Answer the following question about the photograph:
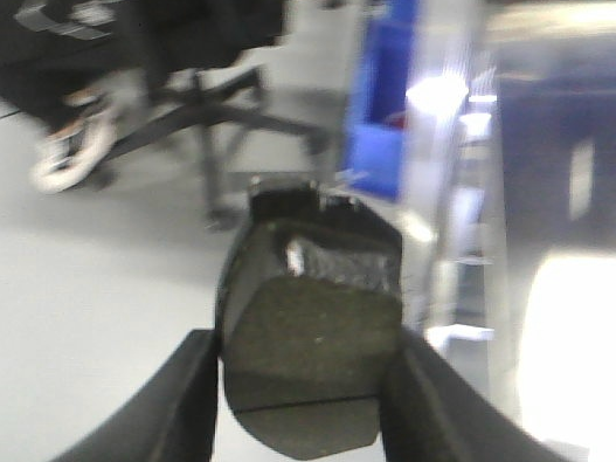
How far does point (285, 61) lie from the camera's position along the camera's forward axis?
1.857 m

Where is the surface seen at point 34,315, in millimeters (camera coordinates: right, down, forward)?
(-604, 186, 1280)

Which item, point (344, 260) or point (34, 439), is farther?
point (34, 439)

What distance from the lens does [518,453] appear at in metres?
0.075

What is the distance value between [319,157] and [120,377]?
0.760 m

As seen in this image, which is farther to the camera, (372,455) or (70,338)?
(70,338)

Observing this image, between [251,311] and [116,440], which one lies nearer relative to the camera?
[116,440]

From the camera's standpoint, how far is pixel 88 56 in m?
1.212

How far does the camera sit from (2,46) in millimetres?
1182

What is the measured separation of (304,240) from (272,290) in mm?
11

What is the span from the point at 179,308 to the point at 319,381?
1.216 m

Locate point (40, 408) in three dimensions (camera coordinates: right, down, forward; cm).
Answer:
(-52.1, 34.6, 113.2)

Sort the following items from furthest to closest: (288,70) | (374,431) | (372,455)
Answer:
1. (288,70)
2. (372,455)
3. (374,431)

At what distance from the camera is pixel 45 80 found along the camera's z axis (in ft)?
4.358

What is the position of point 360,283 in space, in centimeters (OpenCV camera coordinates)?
(0.9, 0.9, 10.2)

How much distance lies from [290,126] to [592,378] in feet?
4.380

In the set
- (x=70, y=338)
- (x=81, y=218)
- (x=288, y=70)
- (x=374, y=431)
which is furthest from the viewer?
(x=288, y=70)

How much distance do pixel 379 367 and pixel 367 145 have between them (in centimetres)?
85.1

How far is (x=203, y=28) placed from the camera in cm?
115.9

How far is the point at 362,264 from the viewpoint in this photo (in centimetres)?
10.5

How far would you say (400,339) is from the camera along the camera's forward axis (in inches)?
4.34

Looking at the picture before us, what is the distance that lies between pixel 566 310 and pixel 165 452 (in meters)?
0.315

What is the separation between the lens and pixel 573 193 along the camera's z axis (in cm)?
41.0
